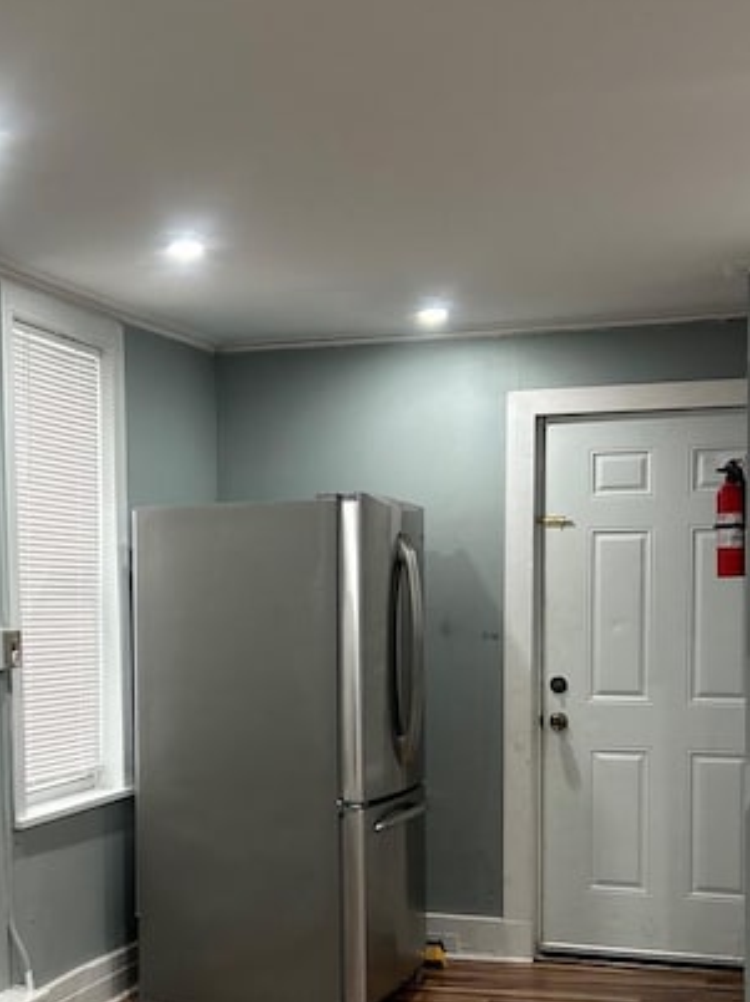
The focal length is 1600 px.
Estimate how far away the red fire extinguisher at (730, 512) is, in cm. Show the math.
Endpoints: (730, 459), (730, 579)
Physical size ~ 37.5 cm
Size in pixels = 579 - 459 = 120 px
Distance from the camera = focal length * physical size / size in pixels = 1600 * 37.5 / 120 = 500.0 cm
